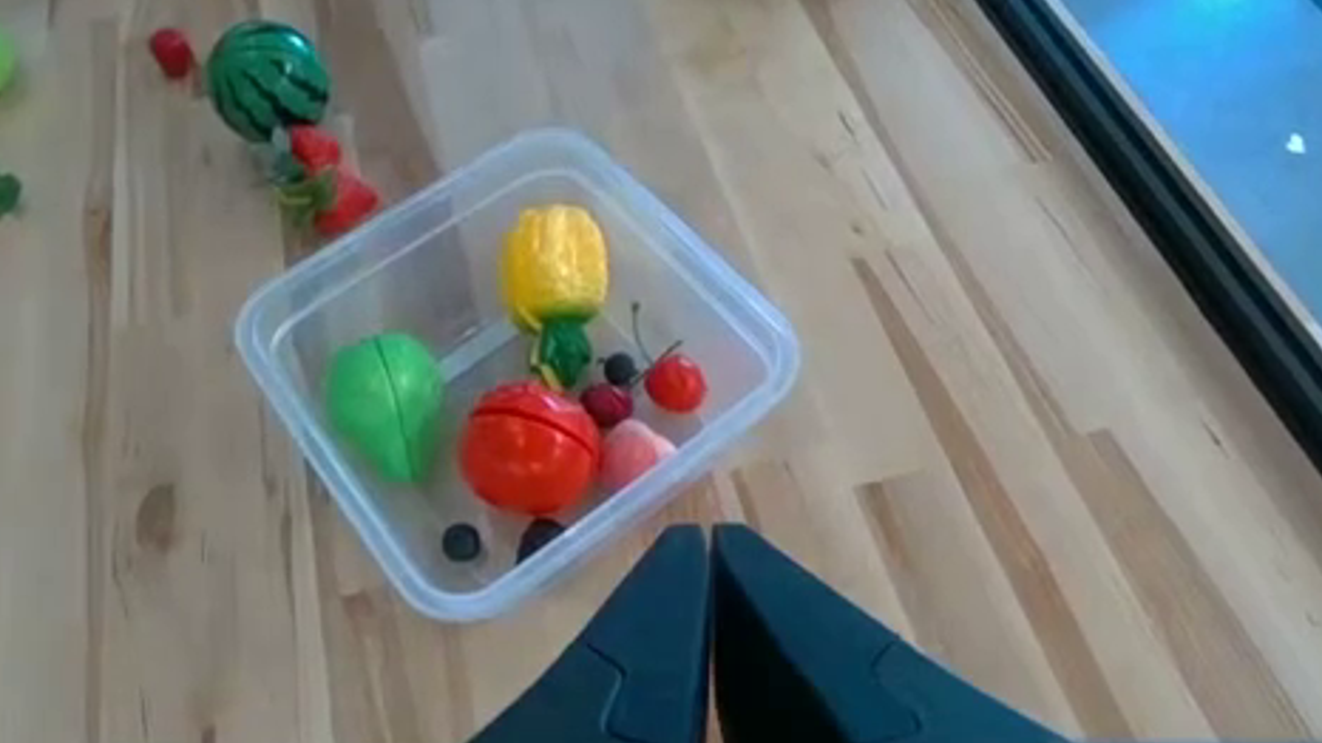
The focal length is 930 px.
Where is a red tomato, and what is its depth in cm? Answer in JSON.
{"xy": [529, 446], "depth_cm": 35.0}
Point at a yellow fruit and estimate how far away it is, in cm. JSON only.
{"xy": [551, 262], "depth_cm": 39.0}
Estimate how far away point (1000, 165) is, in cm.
46.7
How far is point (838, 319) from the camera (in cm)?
42.6
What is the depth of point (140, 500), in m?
0.40
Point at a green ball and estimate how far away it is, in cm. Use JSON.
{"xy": [384, 404], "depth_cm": 37.0}
